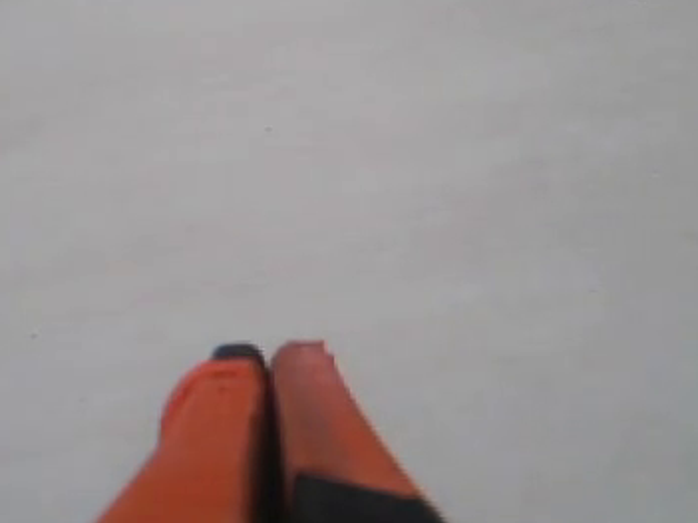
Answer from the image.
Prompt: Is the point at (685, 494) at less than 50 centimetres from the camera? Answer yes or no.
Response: yes

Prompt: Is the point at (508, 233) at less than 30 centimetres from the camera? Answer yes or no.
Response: no

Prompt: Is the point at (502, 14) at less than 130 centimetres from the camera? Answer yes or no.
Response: yes

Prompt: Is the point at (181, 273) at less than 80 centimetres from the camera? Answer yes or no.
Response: yes

